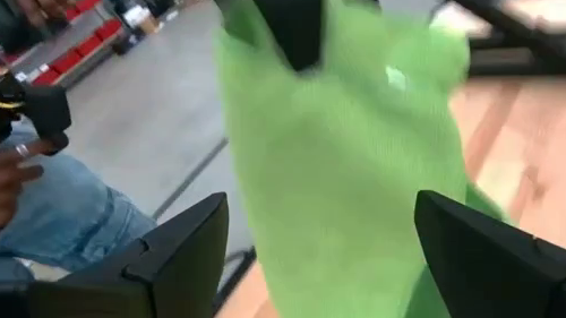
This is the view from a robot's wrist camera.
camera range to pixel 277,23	14.6 centimetres
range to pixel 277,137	16.9 centimetres
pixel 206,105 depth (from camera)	293.4 centimetres
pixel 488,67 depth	44.2 centimetres
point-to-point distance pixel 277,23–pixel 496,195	29.7 centimetres
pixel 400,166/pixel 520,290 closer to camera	pixel 520,290
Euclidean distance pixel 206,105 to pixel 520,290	297.7 centimetres
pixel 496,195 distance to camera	34.4 centimetres
